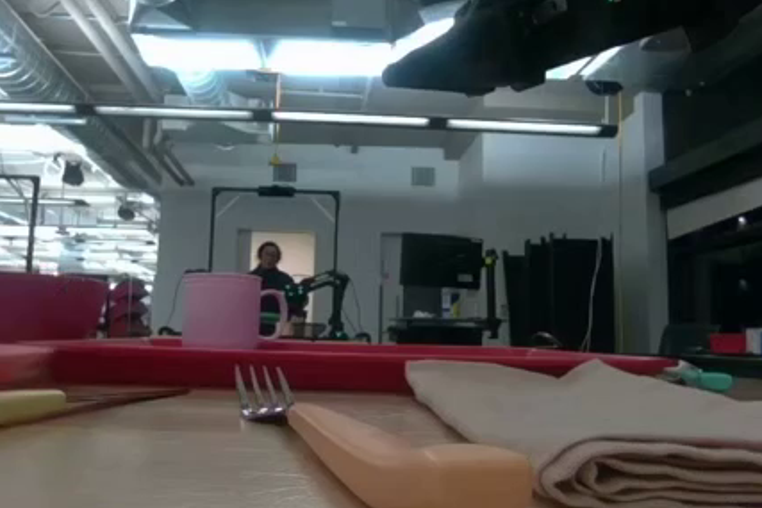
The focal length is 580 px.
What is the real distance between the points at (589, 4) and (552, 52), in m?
0.072
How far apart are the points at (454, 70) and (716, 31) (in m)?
0.166
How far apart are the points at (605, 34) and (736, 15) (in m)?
0.137
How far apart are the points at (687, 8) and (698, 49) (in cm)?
3.7
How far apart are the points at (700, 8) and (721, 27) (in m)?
0.018
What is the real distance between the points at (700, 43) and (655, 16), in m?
0.048
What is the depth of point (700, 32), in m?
0.372
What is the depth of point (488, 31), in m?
0.349
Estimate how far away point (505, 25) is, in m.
0.329
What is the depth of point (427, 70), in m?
0.355
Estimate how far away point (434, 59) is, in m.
0.353
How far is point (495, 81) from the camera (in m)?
0.347
